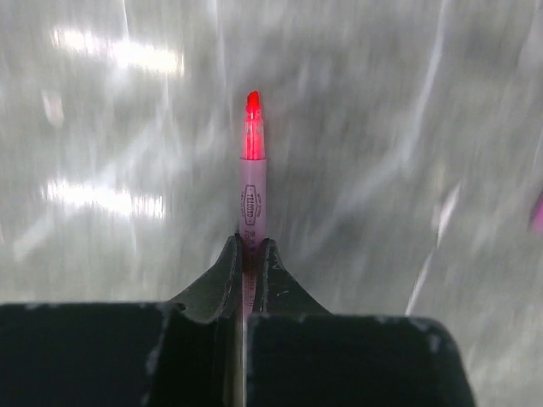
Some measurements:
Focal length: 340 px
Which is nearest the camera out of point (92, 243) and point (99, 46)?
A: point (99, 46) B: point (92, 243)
A
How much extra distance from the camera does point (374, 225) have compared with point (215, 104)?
0.03 meters
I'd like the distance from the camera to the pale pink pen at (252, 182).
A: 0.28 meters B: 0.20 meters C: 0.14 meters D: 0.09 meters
C
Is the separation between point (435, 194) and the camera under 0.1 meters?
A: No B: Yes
A
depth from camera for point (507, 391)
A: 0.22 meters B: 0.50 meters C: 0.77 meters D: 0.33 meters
A
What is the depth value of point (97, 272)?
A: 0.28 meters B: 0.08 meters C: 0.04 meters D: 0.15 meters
D
